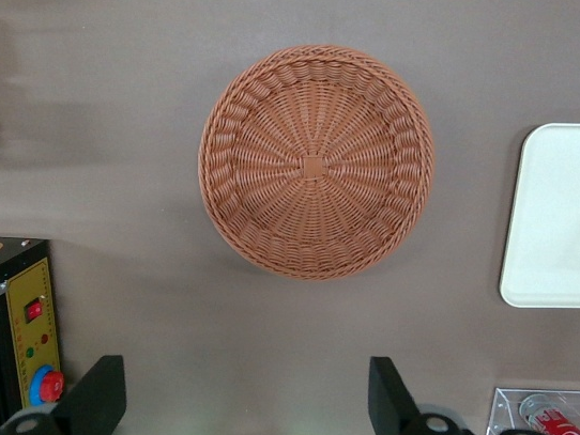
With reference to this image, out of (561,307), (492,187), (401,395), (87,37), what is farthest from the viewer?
(561,307)

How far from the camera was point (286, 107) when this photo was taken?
1.789ft

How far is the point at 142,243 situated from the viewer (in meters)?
0.602

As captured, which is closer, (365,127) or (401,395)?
(401,395)

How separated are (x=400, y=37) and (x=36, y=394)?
0.689m

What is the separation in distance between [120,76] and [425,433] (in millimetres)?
569

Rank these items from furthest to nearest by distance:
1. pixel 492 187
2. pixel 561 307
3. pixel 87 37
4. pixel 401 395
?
1. pixel 561 307
2. pixel 492 187
3. pixel 87 37
4. pixel 401 395

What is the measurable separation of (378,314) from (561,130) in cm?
35.7

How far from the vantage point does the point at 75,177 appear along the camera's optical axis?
57.9cm

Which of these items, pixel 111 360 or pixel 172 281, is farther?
pixel 172 281

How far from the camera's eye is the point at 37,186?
22.89 inches

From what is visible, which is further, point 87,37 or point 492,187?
point 492,187

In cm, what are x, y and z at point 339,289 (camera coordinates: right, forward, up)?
(7.4, 62.1, -10.7)

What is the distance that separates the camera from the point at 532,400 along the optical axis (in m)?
0.656

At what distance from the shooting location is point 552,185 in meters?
0.583

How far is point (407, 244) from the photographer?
1.983ft

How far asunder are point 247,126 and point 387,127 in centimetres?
18.4

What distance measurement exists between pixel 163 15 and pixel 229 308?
1.358ft

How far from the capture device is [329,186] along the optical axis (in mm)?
570

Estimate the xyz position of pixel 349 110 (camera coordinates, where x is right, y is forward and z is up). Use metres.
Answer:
(0.077, 0.546, 0.139)

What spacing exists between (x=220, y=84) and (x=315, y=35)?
0.449 feet

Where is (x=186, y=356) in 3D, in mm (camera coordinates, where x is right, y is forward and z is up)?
(-164, 647, -220)

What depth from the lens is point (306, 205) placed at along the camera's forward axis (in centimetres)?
57.7
